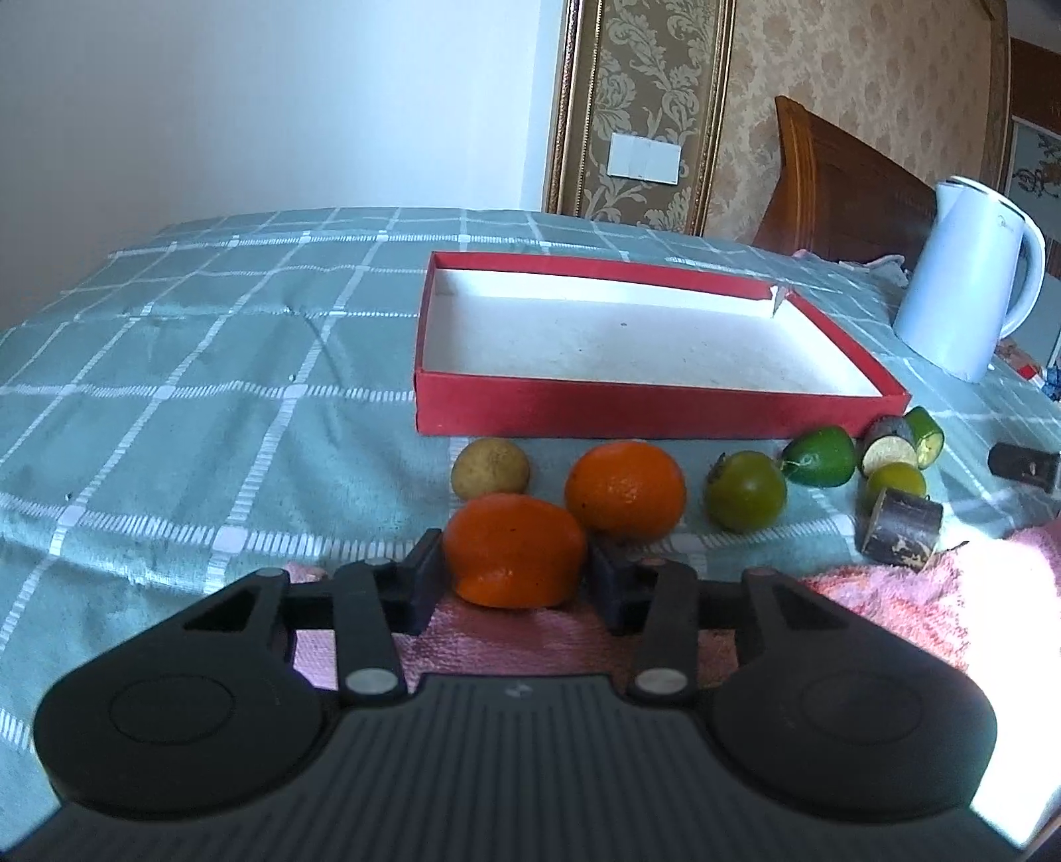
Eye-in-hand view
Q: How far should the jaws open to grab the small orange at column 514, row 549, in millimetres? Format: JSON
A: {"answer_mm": 39}
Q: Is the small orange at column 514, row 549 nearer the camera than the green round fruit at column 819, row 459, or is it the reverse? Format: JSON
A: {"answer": "small orange"}
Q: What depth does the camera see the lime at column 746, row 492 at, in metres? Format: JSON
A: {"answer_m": 0.180}
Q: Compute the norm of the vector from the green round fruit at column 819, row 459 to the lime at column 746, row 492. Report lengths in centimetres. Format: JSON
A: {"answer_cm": 6.6}
